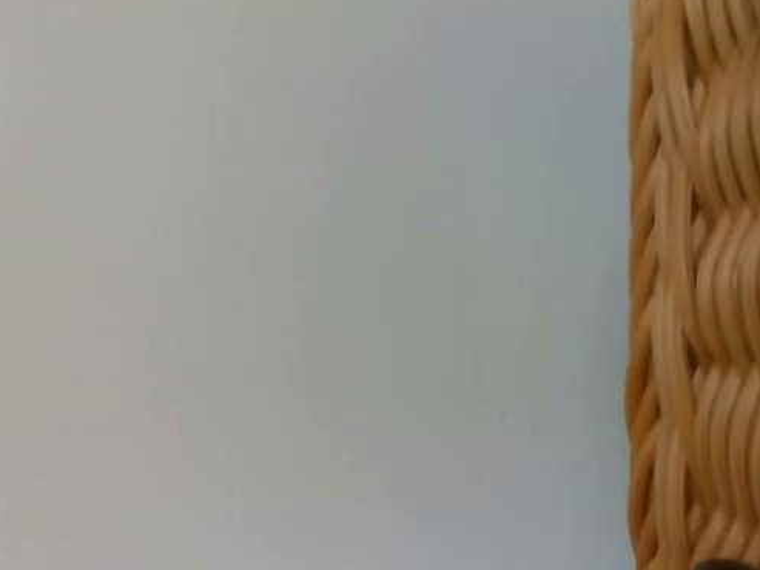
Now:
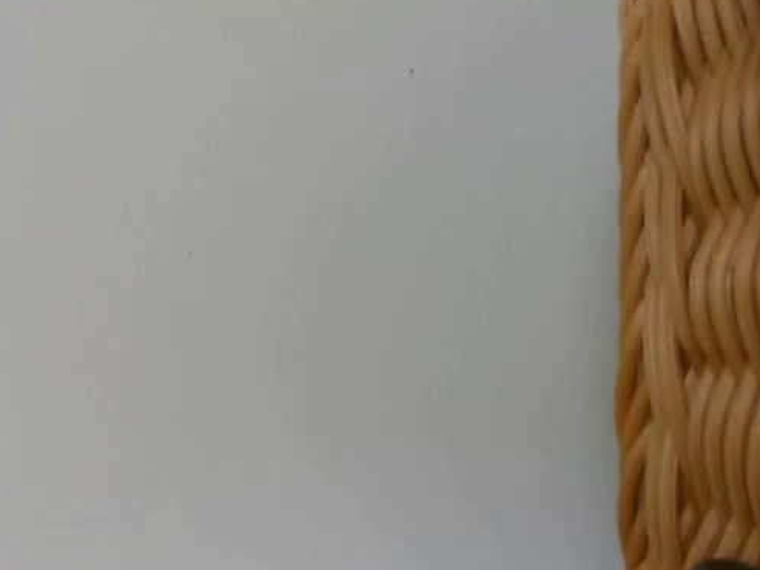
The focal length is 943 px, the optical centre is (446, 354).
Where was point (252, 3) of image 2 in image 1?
[120, 214]
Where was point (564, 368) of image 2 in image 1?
[423, 495]
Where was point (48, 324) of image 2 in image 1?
out of view
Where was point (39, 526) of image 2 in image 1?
out of view
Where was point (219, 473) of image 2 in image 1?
out of view
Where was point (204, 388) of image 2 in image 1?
[93, 549]
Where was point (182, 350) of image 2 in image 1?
[72, 517]
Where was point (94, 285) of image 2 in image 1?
out of view
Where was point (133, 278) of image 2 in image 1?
[24, 459]
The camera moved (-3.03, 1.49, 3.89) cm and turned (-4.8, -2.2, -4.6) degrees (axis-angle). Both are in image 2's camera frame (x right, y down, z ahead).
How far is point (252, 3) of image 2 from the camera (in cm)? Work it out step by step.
Match in image 1: (120, 214)
Lens distortion: small
Without the rotation = (120, 214) rotated by (4.8, 2.2, 4.6) degrees = (170, 110)
Parallax in y = 110 - 3 = 107 px
Pixels from centre = 110 - 354 = -244 px
Depth = (focal length × move down - pixels from centre × move ahead) / parallax = (943 × 1.49 - (-244) × 3.89) / 107 = (1405.07 - (-949.16)) / 107 = 2354.23 / 107 = 22.0 cm
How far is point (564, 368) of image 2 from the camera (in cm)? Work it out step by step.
Match in image 1: (423, 495)
Lens distortion: small
Without the rotation = (423, 495) rotated by (4.8, 2.2, 4.6) degrees = (451, 414)
Parallax in x = 451 - 564 = -113 px
Pixels from centre = 451 - 446 = 5 px
Depth = (focal length × move right - pixels from centre × move ahead) / parallax = (943 × (-3.03) - 5 × 3.89) / (-113) = (-2857.29 - 19.45) / (-113) = -2876.74 / (-113) = 25.5 cm
